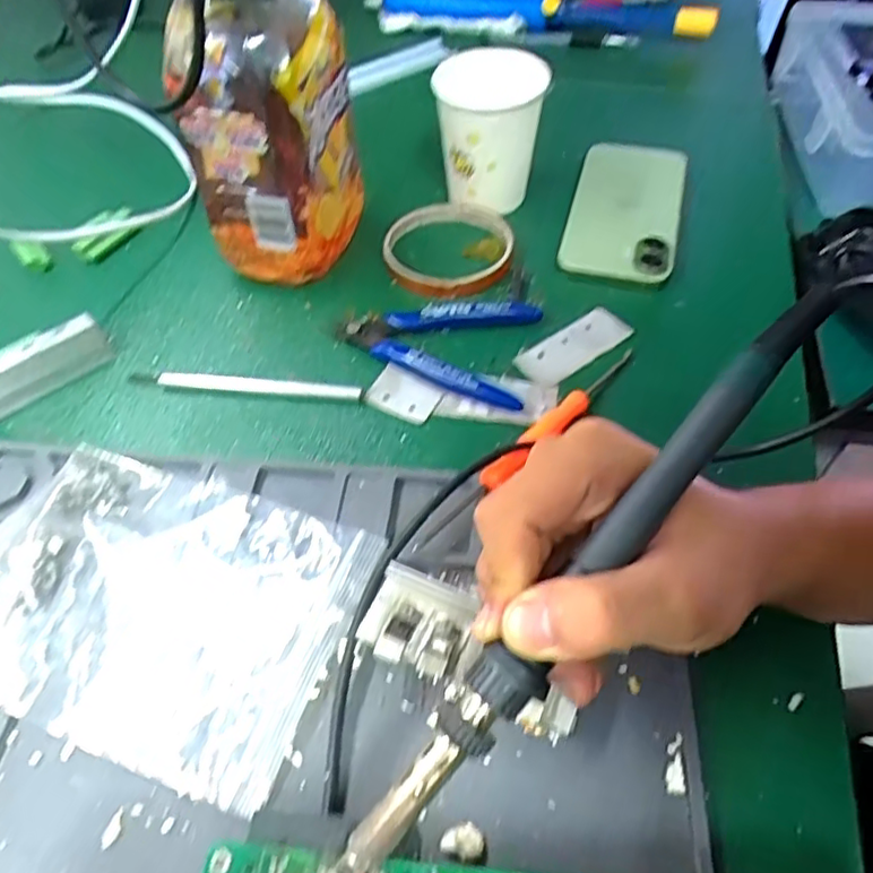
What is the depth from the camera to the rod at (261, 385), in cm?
38.5
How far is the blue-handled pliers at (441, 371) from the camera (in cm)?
39.7
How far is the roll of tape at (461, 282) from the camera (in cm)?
45.0
